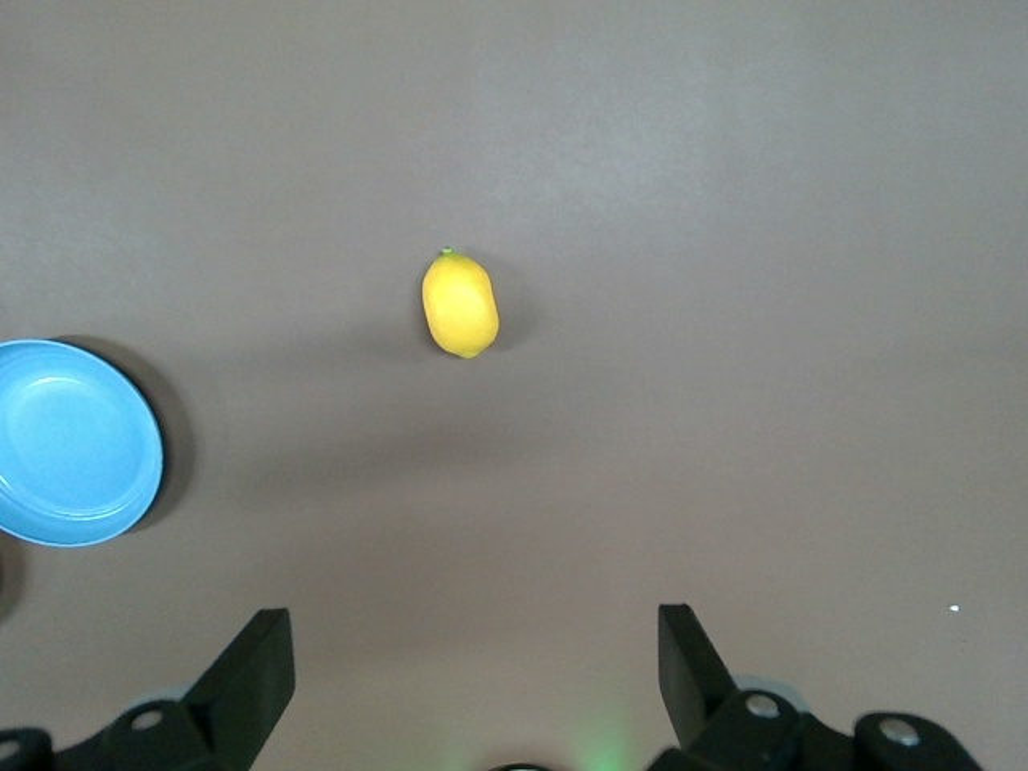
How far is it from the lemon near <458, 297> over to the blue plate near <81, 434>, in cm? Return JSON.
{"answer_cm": 38.2}

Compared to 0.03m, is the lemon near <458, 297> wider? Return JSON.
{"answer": true}

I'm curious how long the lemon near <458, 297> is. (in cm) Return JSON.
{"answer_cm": 9.4}

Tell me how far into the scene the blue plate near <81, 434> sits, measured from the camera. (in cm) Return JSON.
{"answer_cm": 57.2}

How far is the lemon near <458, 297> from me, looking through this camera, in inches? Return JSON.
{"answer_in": 19.8}

